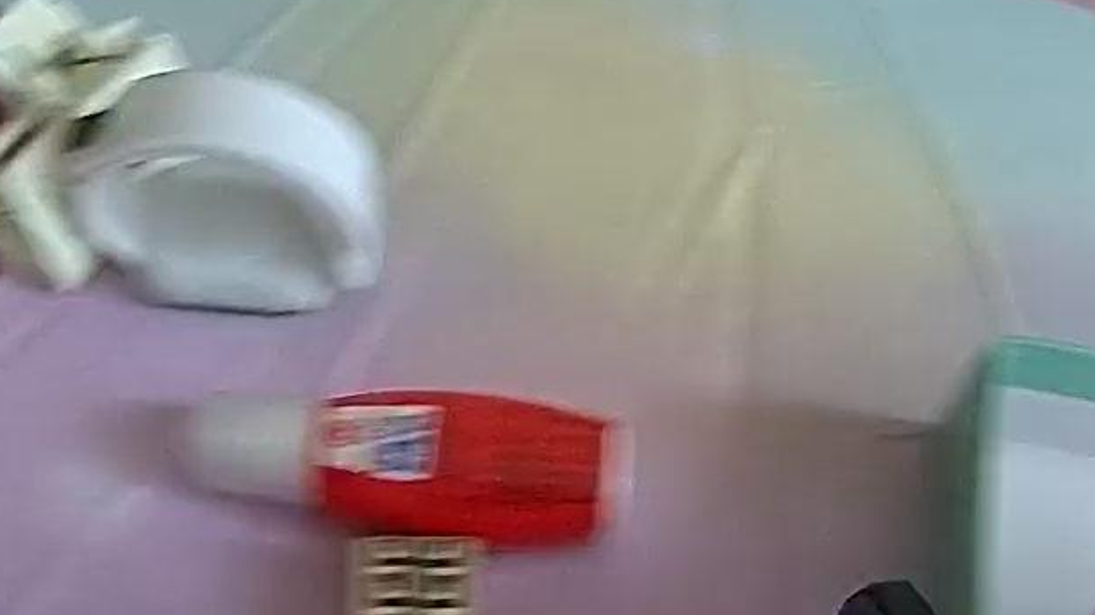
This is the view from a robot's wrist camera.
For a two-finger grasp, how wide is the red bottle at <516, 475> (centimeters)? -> Best guess: 2.5 centimeters.
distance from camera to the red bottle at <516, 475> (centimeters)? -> About 18.2 centimeters from the camera.
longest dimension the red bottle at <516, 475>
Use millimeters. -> Somewhere around 77 millimeters.
